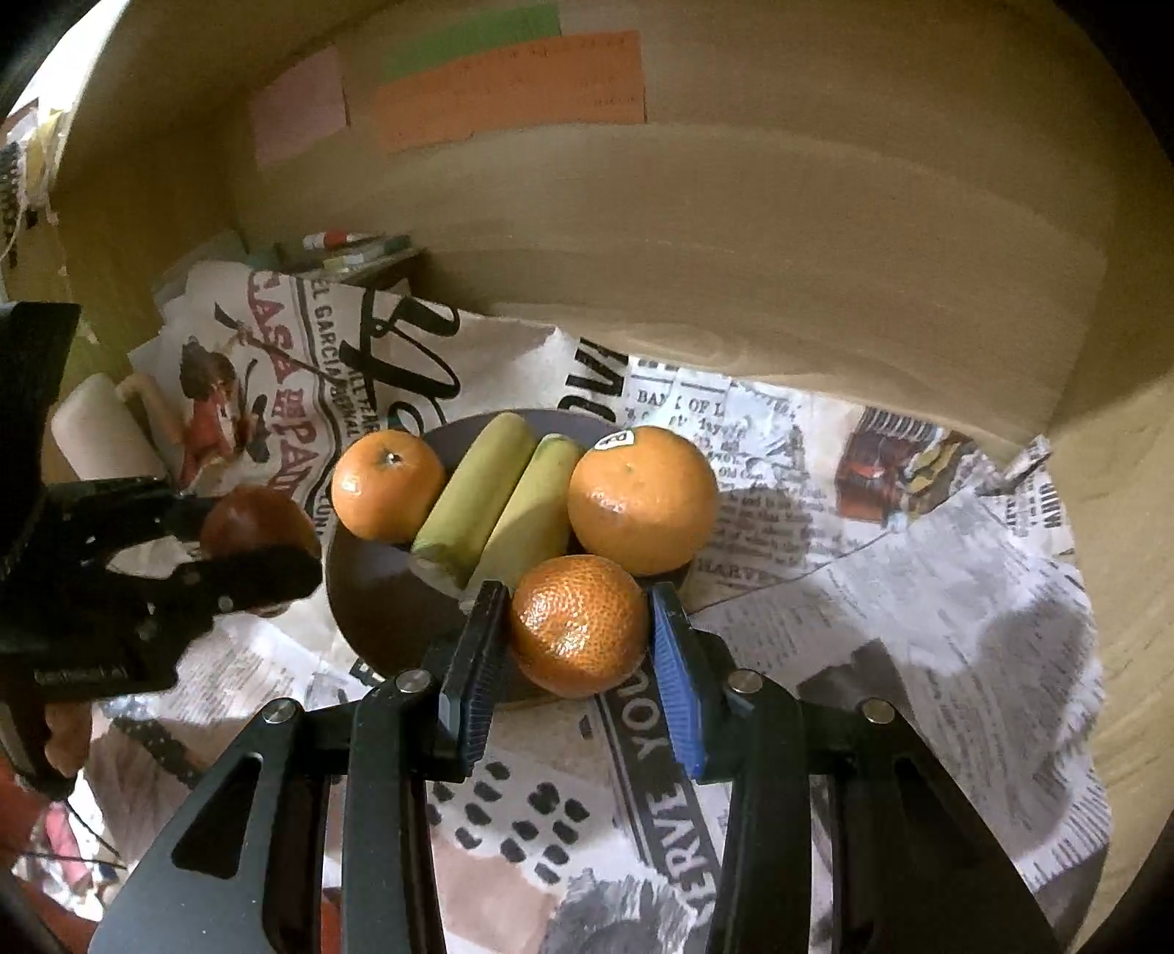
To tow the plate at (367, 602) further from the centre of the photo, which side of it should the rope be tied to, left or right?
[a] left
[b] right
a
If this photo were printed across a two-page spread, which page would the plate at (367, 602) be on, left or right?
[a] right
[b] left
b
